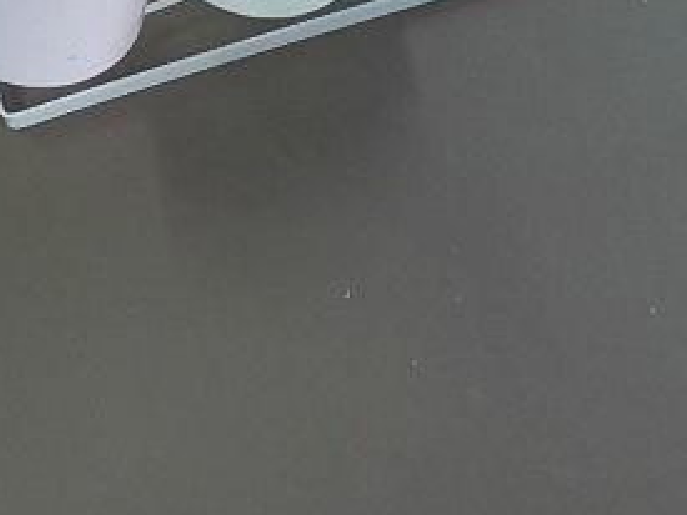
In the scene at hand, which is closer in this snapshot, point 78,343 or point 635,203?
point 78,343

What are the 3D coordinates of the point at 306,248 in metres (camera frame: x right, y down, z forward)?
(-0.014, -0.003, 0.440)

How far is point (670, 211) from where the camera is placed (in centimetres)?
45.7

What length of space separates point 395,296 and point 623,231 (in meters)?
0.088

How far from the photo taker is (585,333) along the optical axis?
444 mm

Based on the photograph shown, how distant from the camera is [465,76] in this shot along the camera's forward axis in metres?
0.460

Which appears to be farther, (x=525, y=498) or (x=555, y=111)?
(x=555, y=111)

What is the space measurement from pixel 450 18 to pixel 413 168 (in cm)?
6.4

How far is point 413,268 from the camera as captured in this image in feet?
1.451

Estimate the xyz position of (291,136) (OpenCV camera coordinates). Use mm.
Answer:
(-20, -47, 448)

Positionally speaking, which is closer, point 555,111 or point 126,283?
point 126,283

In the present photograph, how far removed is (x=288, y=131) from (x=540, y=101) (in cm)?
9.8

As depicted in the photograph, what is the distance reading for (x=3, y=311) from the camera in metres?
0.423

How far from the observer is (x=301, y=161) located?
447mm

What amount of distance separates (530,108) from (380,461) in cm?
14.6

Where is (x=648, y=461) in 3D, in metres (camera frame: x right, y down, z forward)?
(0.106, 0.071, 0.437)

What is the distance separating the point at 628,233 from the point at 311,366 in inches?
5.06

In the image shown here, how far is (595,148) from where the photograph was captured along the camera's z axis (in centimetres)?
45.9

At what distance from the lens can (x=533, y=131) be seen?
458 mm

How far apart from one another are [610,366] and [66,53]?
0.748ft

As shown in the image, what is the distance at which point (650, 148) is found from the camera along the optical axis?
461 millimetres
